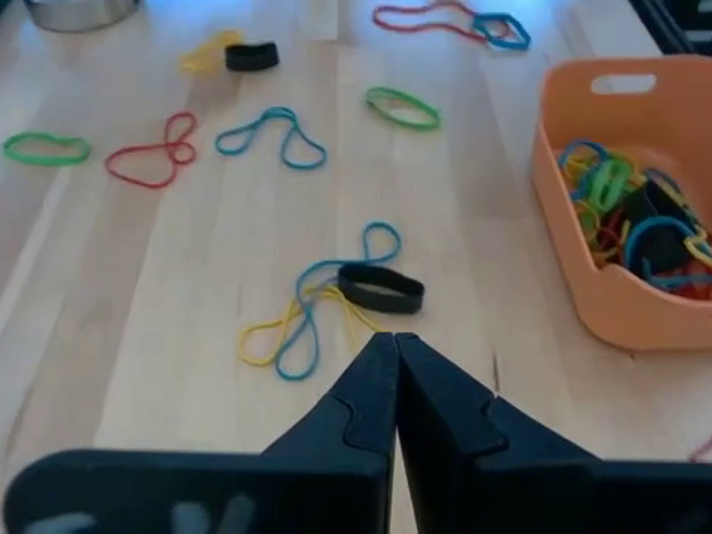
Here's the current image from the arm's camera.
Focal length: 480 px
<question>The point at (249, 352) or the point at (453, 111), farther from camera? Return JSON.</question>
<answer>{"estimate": "point at (453, 111)"}</answer>
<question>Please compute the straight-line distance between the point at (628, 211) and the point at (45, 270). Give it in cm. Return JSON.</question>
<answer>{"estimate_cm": 40.5}</answer>
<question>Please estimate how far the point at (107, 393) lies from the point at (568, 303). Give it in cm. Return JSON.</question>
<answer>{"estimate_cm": 30.1}</answer>
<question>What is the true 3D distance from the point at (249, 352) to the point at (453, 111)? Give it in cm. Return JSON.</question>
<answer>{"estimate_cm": 28.4}</answer>
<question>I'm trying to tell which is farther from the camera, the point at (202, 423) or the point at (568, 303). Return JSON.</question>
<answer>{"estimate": "point at (568, 303)"}</answer>
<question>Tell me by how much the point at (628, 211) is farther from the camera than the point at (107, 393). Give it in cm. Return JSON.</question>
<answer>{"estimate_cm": 4.3}</answer>
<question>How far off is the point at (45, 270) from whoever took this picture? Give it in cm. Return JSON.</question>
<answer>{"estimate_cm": 33.2}</answer>
